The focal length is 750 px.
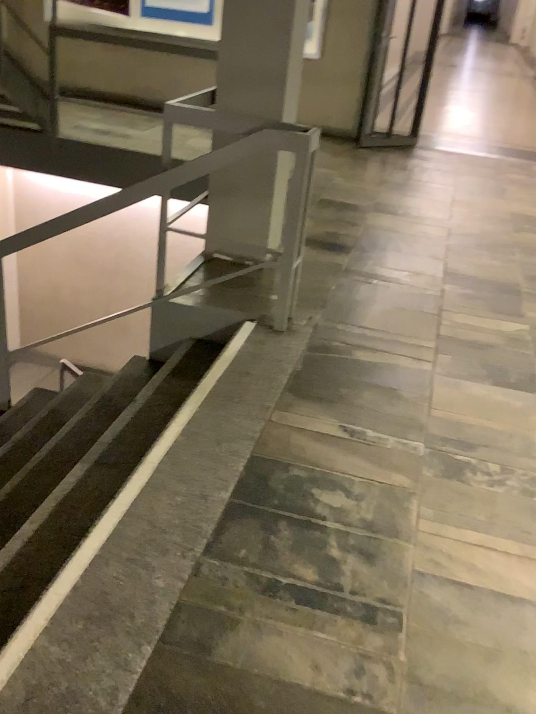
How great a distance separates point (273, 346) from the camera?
11.0 ft

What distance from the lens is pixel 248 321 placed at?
3561mm

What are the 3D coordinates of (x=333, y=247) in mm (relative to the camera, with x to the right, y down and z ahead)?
(415, -698, 4755)

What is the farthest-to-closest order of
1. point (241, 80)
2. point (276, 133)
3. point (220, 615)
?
1. point (241, 80)
2. point (276, 133)
3. point (220, 615)

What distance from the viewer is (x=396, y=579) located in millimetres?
2101

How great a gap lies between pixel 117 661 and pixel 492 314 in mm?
2921

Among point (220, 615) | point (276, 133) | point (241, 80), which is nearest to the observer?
point (220, 615)

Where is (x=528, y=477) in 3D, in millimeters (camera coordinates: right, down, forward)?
(920, 425, 2637)

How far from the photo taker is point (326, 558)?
7.05ft

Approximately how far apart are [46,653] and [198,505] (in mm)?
683

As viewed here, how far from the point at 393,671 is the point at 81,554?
858 millimetres

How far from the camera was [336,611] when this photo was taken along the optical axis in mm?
1965

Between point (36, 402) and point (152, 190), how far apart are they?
1280 mm

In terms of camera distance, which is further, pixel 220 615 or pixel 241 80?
pixel 241 80

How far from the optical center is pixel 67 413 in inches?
138

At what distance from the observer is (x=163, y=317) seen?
3.79 m

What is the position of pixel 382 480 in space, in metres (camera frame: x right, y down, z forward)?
(0.39, 0.42, 2.52)

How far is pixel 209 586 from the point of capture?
199 centimetres

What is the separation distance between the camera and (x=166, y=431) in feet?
8.85

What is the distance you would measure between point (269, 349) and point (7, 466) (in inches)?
47.3

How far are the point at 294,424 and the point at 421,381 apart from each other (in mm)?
714

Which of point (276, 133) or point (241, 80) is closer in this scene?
point (276, 133)
